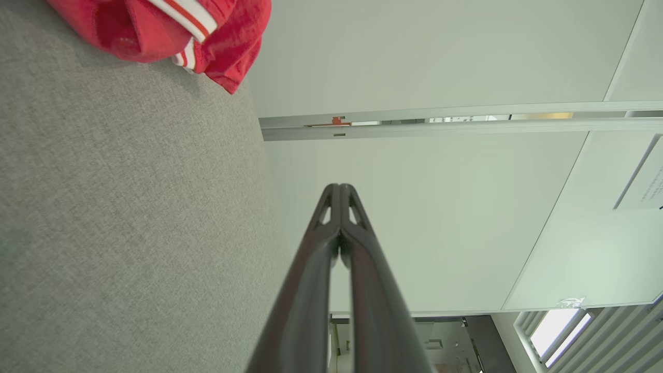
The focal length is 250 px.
Judging by depth only, is the spot at (x=438, y=142) nearer to the viewer than the spot at (x=309, y=202)?
Yes

In this picture, how far from the camera is the rail @ (x=440, y=123)? (Unit: metres)
0.732 m

How far from the camera would you say the spot at (x=128, y=128) is? (Unit: metres)
0.167 m

How far back from the lens is the spot at (x=467, y=114)? (Unit: metres)
0.712 m

Could you estimate how far the spot at (x=424, y=60) is from the camera? (Unit: metres)
0.642 m

